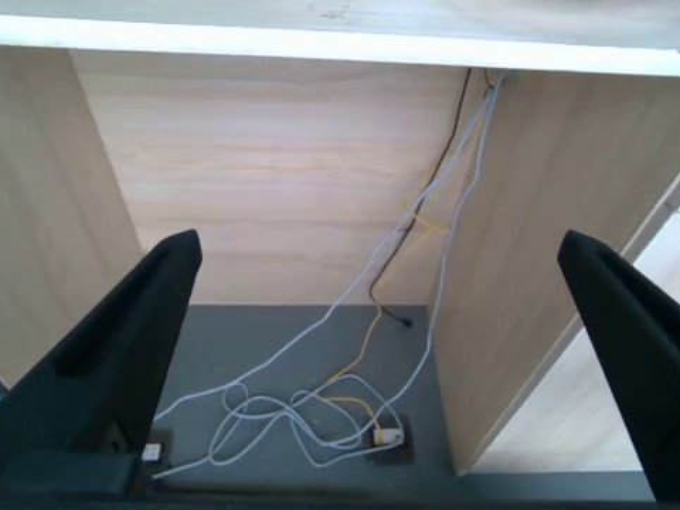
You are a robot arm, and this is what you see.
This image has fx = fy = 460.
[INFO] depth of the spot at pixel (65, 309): 86.2 centimeters
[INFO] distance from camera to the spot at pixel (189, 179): 106.0 centimeters
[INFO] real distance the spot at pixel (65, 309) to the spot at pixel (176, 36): 73.6 centimeters
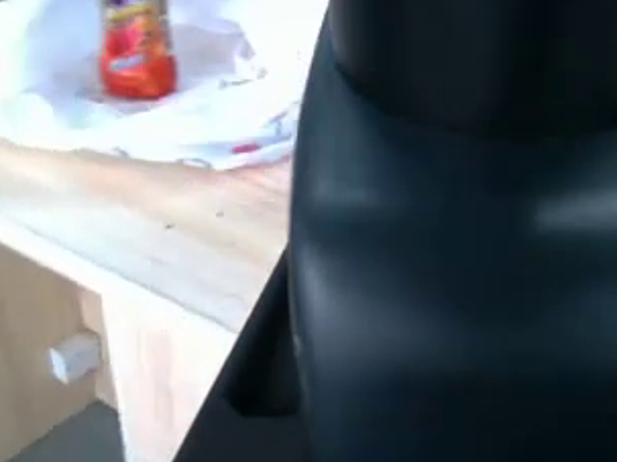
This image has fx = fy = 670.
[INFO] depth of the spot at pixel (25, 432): 152.0 centimeters
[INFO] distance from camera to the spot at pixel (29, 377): 148.2 centimeters
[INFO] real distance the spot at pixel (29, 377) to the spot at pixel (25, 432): 13.2 centimeters
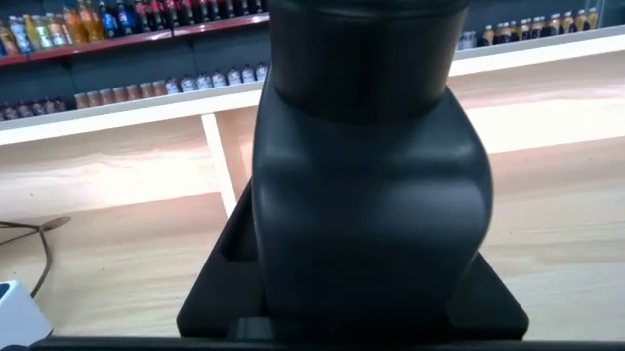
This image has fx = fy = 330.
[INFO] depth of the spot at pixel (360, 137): 5.5 centimeters
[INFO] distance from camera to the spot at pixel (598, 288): 29.5 centimeters
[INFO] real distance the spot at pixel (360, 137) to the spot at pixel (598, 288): 36.1 centimeters
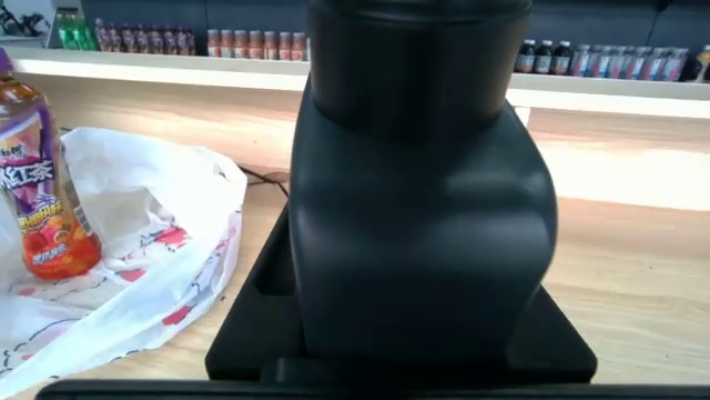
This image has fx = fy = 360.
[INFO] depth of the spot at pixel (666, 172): 54.1 centimeters
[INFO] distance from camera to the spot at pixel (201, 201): 49.2 centimeters
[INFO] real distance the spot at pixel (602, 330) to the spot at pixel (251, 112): 58.0 centimeters
